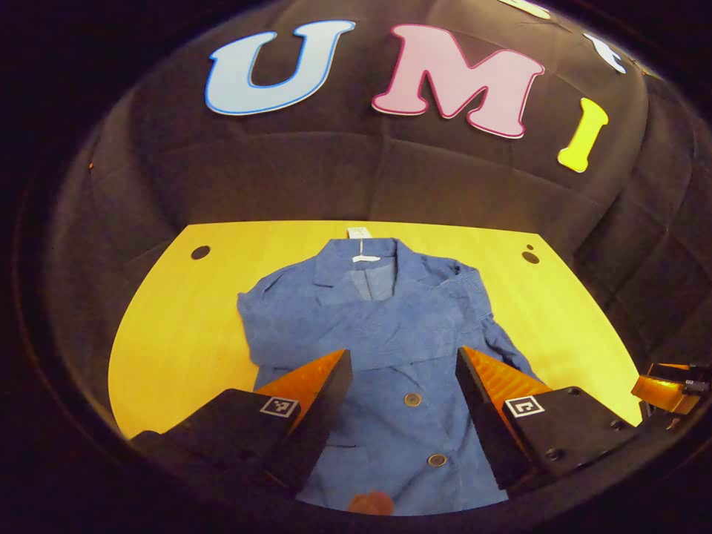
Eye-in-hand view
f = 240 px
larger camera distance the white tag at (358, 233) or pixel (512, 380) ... The white tag at (358, 233).
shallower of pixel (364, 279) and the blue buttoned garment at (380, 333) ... The blue buttoned garment at (380, 333).
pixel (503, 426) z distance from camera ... 5 cm.
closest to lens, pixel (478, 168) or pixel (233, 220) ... Pixel (478, 168).
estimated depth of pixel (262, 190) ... 55 cm.
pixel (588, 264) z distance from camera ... 61 cm.
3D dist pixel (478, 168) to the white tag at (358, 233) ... 35 cm.
